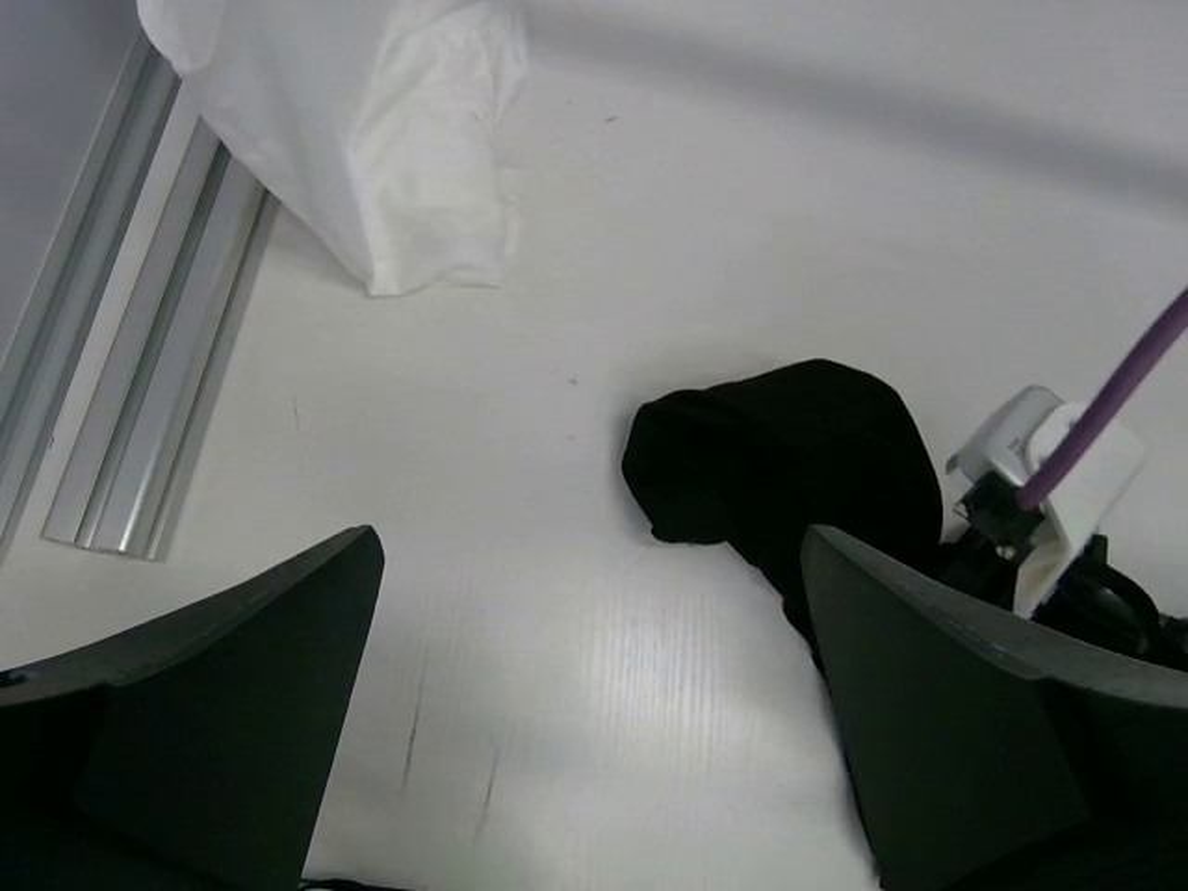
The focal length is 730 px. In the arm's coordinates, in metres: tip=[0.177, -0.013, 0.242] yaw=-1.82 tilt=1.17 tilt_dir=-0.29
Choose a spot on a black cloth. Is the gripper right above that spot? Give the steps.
Black cloth: pixel (745, 463)
Where the gripper would land: (548, 620)
Offset right in the image ≈ 0.095 m
Offset up in the image ≈ 0.075 m
Image right, in the arm's axes = (cos(yaw), sin(yaw)) = (cos(-1.82), sin(-1.82)) = (-0.247, -0.969)
Image up, in the arm's axes = (-sin(yaw), cos(yaw)) = (0.969, -0.247)
Move = offset right * image right + offset up * image up = 0.095 * (-0.247, -0.969) + 0.075 * (0.969, -0.247) = (0.049, -0.111) m
Target = tip + move = (0.177, -0.013) + (0.049, -0.111) = (0.226, -0.124) m
Distance to move = sqrt(0.049^2 + (-0.111)^2) = 0.121 m
Lined up (within 0.02 m)? 0.121 >= 0.02, so no
